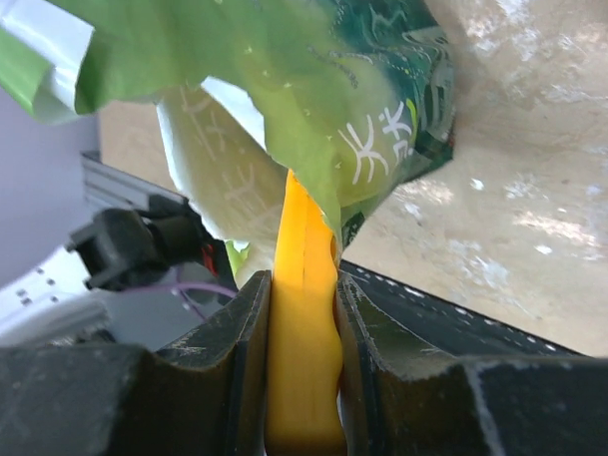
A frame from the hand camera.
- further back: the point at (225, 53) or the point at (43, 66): The point at (225, 53)
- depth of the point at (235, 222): 18.1 centimetres
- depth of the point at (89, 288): 41.0 centimetres
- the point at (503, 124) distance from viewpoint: 29.5 centimetres
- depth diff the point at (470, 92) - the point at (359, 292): 18.4 centimetres
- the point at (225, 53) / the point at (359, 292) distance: 9.4 centimetres
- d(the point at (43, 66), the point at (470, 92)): 28.5 centimetres
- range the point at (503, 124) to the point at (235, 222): 22.8 centimetres
